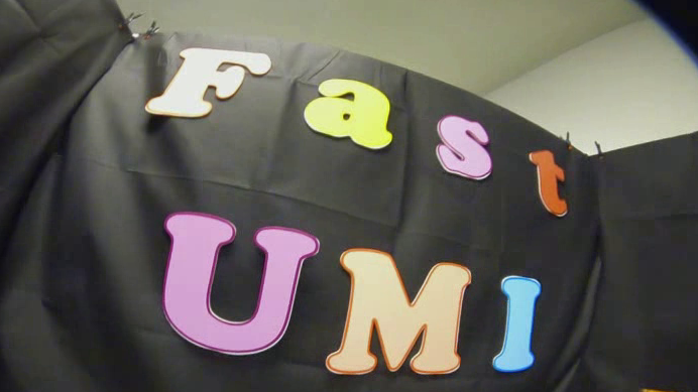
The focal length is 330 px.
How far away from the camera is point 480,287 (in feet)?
2.357

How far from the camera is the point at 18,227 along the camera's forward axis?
444 millimetres

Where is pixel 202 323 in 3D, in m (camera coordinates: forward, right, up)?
(0.538, -0.286, -0.281)

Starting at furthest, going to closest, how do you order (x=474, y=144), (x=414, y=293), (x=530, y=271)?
(x=474, y=144)
(x=530, y=271)
(x=414, y=293)

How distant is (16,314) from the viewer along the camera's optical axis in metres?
0.375

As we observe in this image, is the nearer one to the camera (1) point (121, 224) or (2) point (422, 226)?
(1) point (121, 224)

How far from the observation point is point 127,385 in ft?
1.461

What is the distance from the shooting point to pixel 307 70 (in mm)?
883

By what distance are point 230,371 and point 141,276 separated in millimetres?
295

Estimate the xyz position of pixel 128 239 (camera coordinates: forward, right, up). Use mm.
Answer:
(560, -461, -85)

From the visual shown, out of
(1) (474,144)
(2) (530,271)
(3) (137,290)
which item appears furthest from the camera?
(1) (474,144)

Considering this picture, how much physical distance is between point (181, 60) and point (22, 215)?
2.117ft

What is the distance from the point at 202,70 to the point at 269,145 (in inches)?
13.90

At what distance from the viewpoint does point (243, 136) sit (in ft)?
2.359

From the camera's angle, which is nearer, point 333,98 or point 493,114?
point 333,98

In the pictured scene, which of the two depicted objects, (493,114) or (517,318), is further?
(493,114)

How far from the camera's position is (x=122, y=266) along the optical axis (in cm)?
53.4

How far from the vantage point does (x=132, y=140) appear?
25.42 inches

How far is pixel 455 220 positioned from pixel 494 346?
0.373 meters

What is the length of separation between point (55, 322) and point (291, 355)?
21.37 inches

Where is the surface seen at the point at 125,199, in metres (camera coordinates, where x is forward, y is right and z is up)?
(0.590, -0.485, 0.016)

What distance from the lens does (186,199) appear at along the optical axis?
0.628 metres

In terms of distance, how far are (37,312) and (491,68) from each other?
3098 mm
